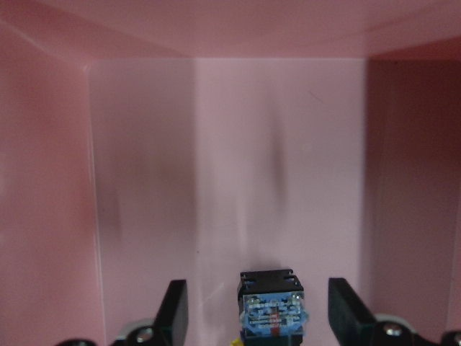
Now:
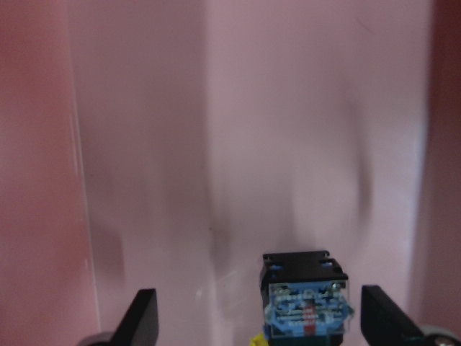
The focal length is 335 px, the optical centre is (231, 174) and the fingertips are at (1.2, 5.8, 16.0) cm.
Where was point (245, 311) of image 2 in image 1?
[226, 321]
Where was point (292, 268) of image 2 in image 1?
[262, 282]
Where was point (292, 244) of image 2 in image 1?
[263, 264]
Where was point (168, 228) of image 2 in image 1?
[165, 251]
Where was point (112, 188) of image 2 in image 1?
[119, 220]
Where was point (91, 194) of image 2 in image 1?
[102, 225]
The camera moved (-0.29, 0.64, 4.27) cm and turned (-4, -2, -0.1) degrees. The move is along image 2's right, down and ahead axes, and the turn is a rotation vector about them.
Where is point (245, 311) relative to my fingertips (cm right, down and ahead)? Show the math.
Match in image 1: (226, 321)
Lens distortion: small
Corrected for the turn = (226, 321) rotated by (4, 2, 0.1) degrees = (237, 294)
Shift in y = 294 - 311 = -17 px
Pixels from centre = 294 - 174 = 120 px
Depth = (focal length * move down - pixels from centre * move ahead) / shift = (335 * 0.64 - 120 * 4.27) / (-17) = (214.4 - 512.4) / (-17) = -298 / (-17) = 17.5 cm
Right of the camera = (x - centre x) * depth / focal length = (245 - 231) * 17.5 / 335 = 0.7 cm
Down from the camera = (y - centre y) * depth / focal length = (311 - 174) * 17.5 / 335 = 7.2 cm
From the fingertips = (right, down, depth) - fingertips = (0.7, 7.2, 17.5) - (1.2, 5.8, 16.0) = (-0.5, 1.4, 1.5) cm
Would the fingertips close on that exact spot? maybe
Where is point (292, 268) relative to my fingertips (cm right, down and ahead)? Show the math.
Match in image 1: (262, 282)
Lens distortion: small
Corrected for the turn = (262, 282) rotated by (4, 2, 0.1) degrees = (273, 257)
Shift in x = 273 - 292 = -19 px
Pixels from centre = 273 - 231 = 42 px
Depth = (focal length * move right - pixels from centre * move ahead) / shift = (335 * (-0.29) - 42 * 4.27) / (-19) = (-97.15 - 179.34) / (-19) = -276.49 / (-19) = 14.6 cm
Right of the camera = (x - centre x) * depth / focal length = (292 - 231) * 14.6 / 335 = 2.7 cm
Down from the camera = (y - centre y) * depth / focal length = (268 - 174) * 14.6 / 335 = 4.1 cm
From the fingertips = (right, down, depth) - fingertips = (2.7, 4.1, 14.6) - (1.2, 5.8, 16.0) = (1.5, -1.7, -1.4) cm
Would the fingertips close on that exact spot? no
